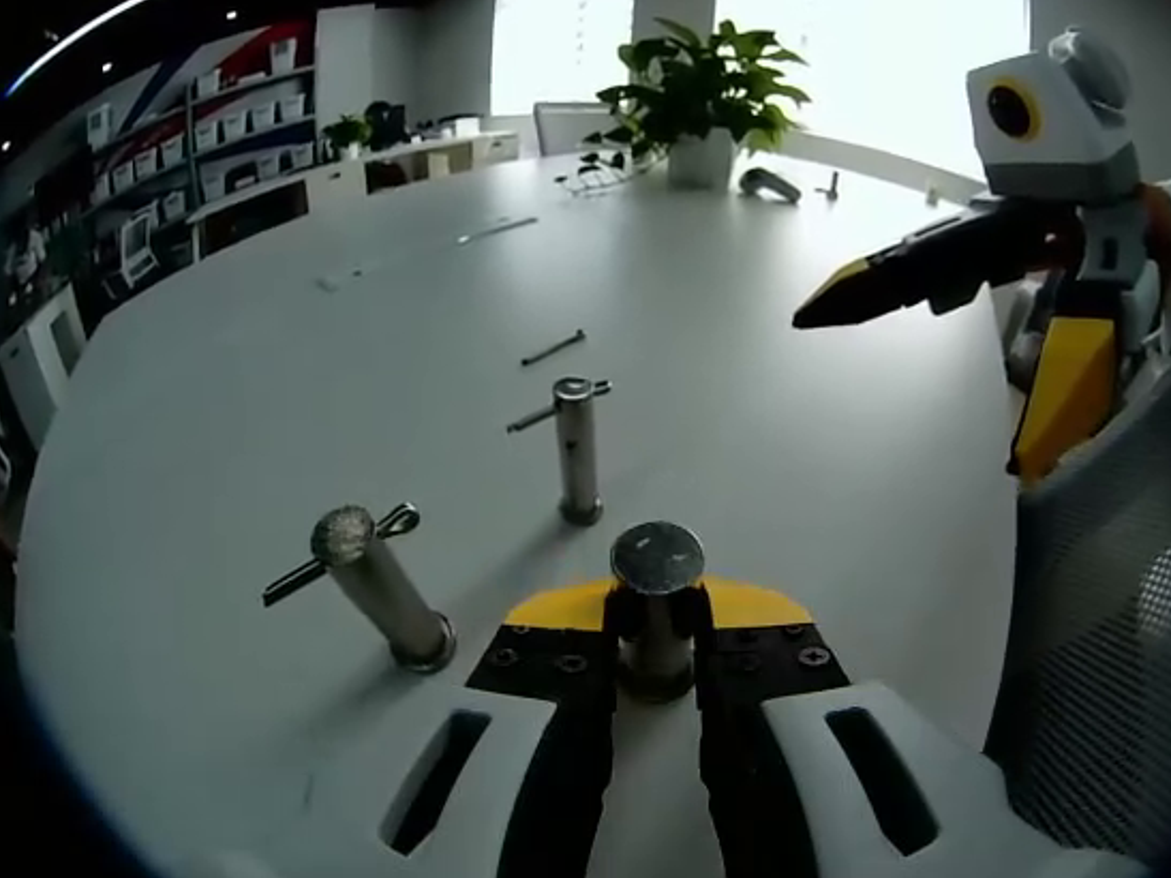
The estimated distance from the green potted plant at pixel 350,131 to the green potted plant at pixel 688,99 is 278 cm.
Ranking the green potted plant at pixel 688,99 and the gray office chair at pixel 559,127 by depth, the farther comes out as the gray office chair.
